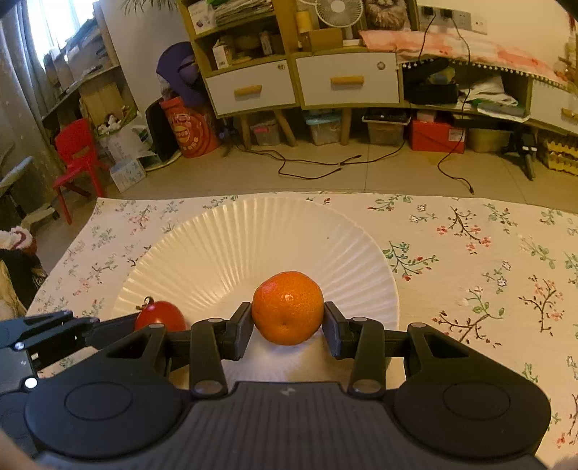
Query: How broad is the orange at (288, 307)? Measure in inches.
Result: 1.4 in.
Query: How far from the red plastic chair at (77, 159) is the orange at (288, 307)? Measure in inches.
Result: 66.5 in.
